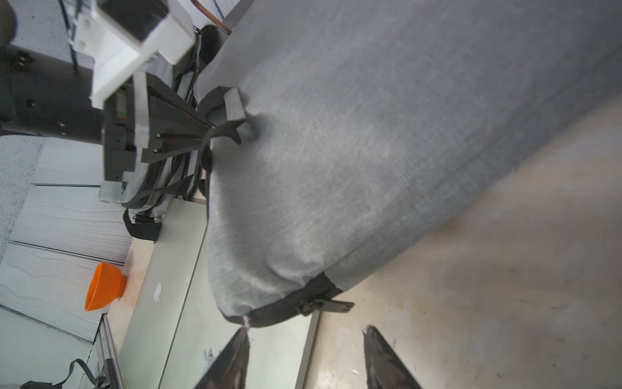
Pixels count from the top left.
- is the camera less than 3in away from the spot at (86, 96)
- No
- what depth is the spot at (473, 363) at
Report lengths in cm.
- 10.3cm
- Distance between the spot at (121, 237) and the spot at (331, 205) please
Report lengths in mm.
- 740mm
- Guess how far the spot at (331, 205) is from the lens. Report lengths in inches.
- 5.0in
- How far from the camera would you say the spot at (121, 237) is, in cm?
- 62.0cm
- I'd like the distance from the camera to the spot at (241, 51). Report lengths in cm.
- 25.5cm
